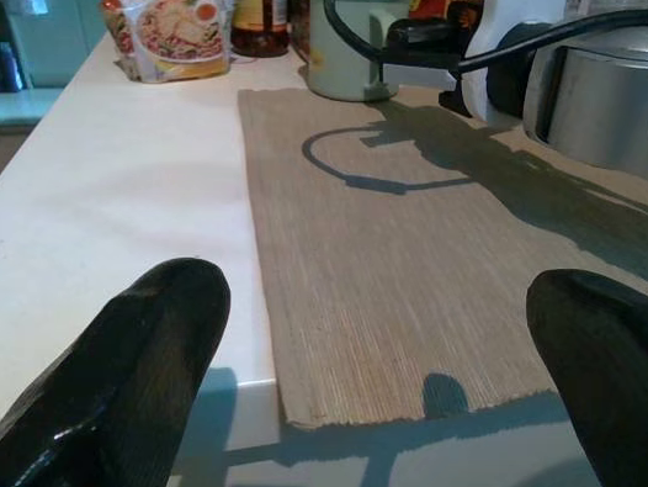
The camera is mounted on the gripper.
> how about point column 614, row 221, is it farther than 18 in from the camera
Answer yes or no.
No.
> Please estimate how far point column 384, row 471 lies from point column 614, row 221. I need it in inches.
The distance from point column 384, row 471 to point column 614, row 221 is 6.8 in.
> need distance point column 22, row 243 to point column 463, row 191
I need it in inches.
The estimated distance from point column 463, row 191 to point column 22, row 243 is 8.9 in.
> Estimate the camera's range to point column 8, row 318. I need it in inches.
The z-distance from the camera to point column 8, row 318 is 7.5 in.
> In this picture, how far from the camera is point column 473, row 402 (inches)?
Along the camera's viewing axis, point column 473, row 402 is 6.5 in out.
> Say which is nearer to the lens: point column 587, row 117 or point column 22, row 243.
Of point column 587, row 117 and point column 22, row 243, the one in front from the camera's view is point column 587, row 117.
